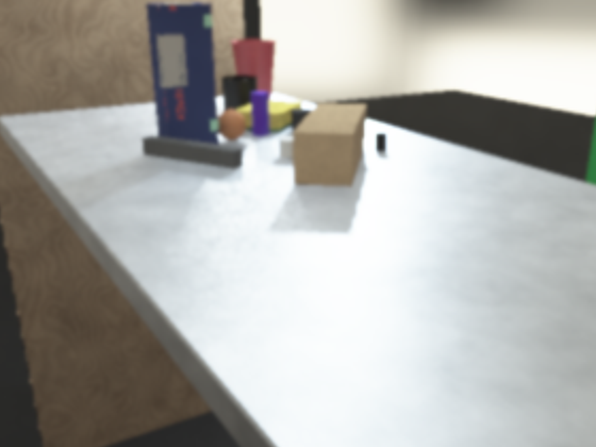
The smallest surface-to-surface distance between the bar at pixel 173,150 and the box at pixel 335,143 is 0.075 meters.
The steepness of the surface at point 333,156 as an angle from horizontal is 90°.
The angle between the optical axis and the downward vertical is 70°.
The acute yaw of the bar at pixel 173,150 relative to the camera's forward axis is 59°.
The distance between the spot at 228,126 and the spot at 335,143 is 0.258 meters.
